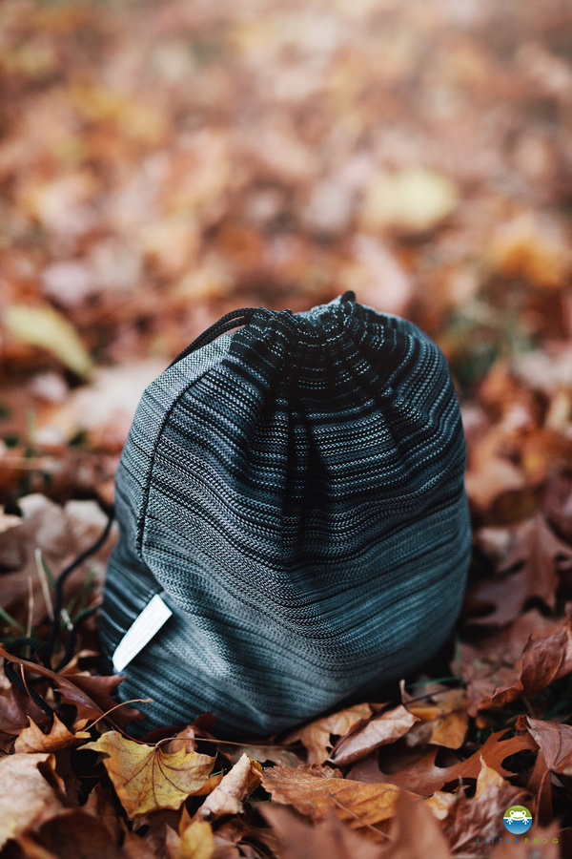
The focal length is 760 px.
Prompt: Need to know how long the white woven tag is before moving on. In cm, please. Answer in a sentence.
Response: I'd put the white woven tag at 5.9cm.

Prompt: how wide would u say the drawstring bag located at (x=287, y=518) is
In cm, please. Answer in a sentence.
Response: It measures about 25.5cm.

